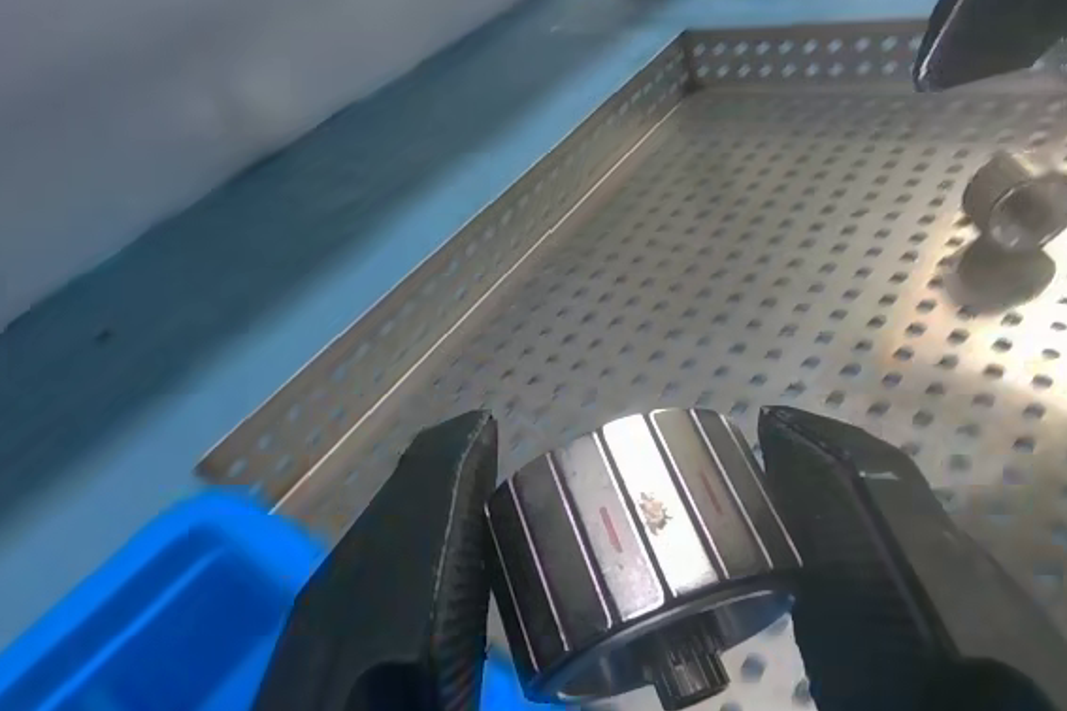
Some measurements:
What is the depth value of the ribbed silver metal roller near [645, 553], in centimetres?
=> About 8.2 cm
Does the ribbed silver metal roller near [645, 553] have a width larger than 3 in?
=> No
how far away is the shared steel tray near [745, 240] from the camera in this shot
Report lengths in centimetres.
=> About 35.3 cm
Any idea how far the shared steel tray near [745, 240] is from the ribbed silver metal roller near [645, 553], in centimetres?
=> About 29.5 cm
